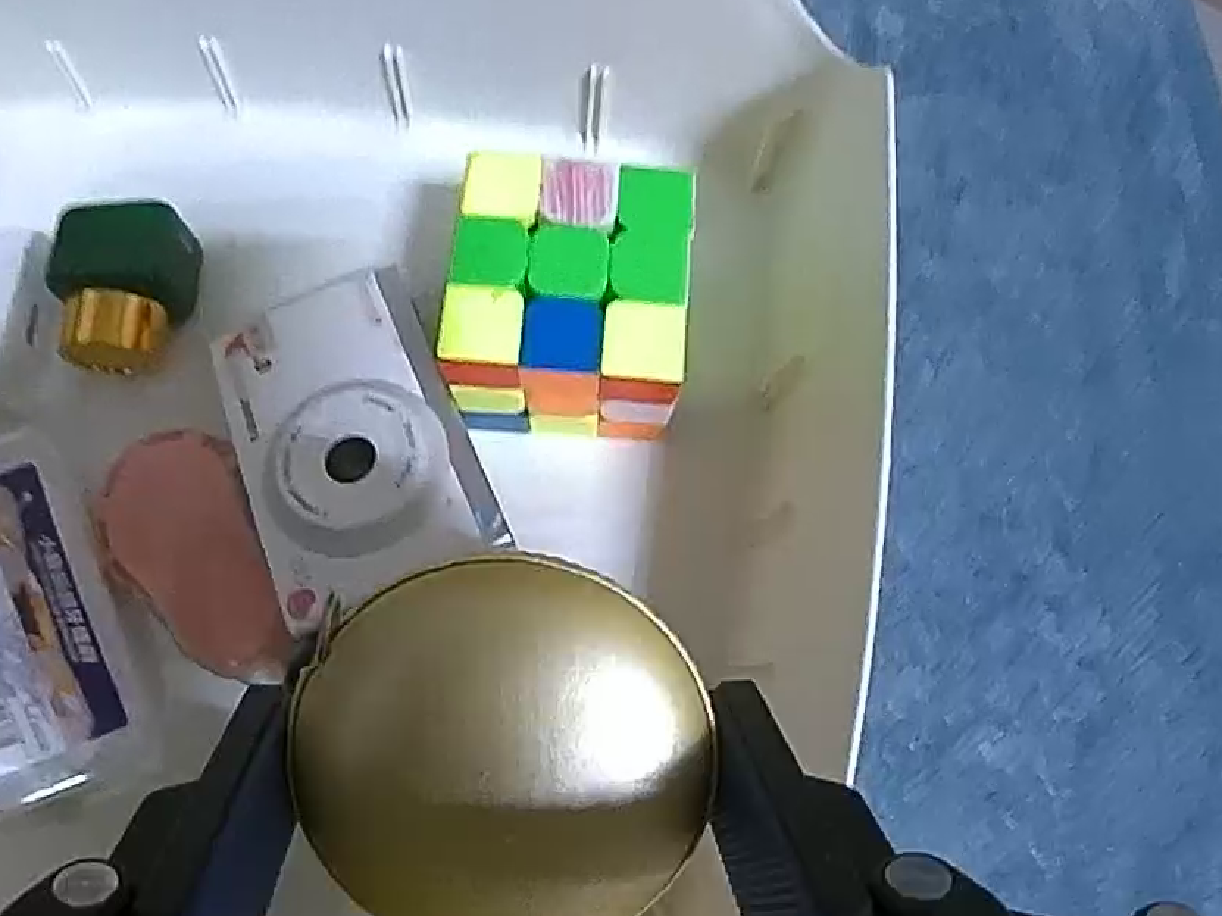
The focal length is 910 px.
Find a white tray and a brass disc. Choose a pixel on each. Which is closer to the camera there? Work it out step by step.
White tray: pixel (299, 78), depth ~ 25.3 cm
Brass disc: pixel (503, 734), depth ~ 9.9 cm
Depths: 9.9 < 25.3
Answer: brass disc
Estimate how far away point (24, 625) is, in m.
0.193
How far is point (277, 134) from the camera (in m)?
0.269
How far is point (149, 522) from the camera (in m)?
0.226
